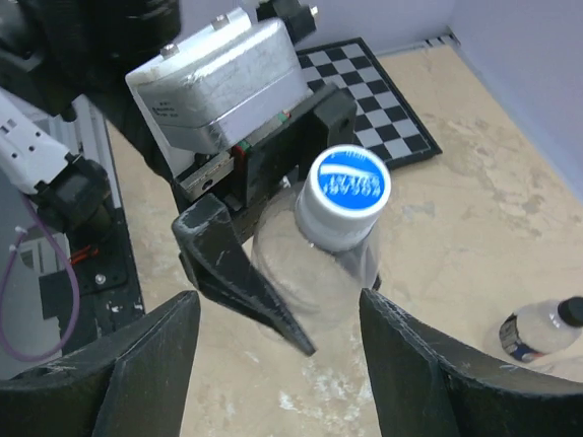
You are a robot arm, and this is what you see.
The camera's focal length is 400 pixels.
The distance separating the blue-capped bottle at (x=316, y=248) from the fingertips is 1.1 in.
